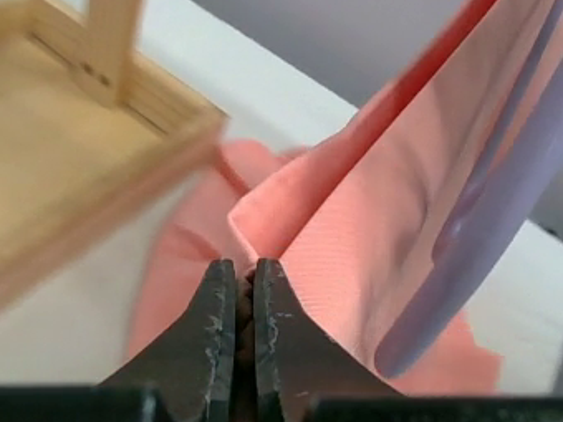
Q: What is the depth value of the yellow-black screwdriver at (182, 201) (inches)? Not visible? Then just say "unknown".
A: unknown
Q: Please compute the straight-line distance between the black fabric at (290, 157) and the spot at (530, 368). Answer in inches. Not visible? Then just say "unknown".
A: unknown
